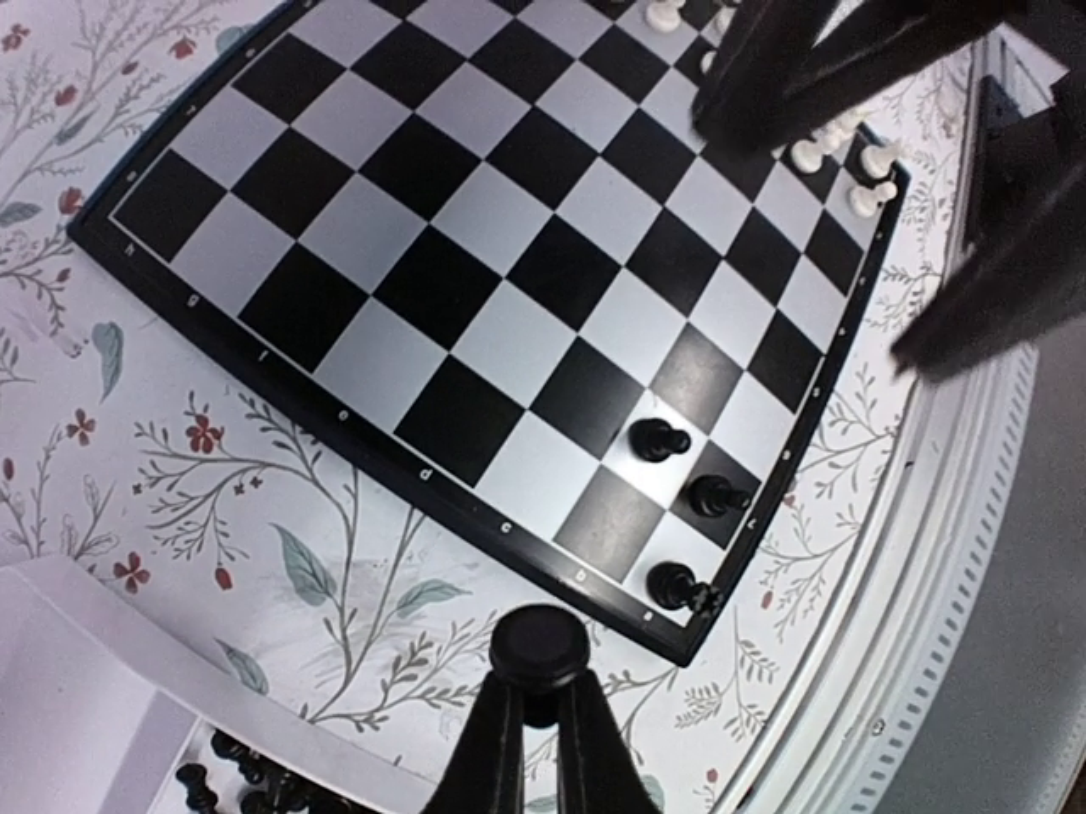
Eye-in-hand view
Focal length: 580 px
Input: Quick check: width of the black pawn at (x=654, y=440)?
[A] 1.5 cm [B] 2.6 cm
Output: A
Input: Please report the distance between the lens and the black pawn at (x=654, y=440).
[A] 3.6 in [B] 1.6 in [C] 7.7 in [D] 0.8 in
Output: C
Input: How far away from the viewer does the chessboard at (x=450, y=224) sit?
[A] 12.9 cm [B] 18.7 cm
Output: B
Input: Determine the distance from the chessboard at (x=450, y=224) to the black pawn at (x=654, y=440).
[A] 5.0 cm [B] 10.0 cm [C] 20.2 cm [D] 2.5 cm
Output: B
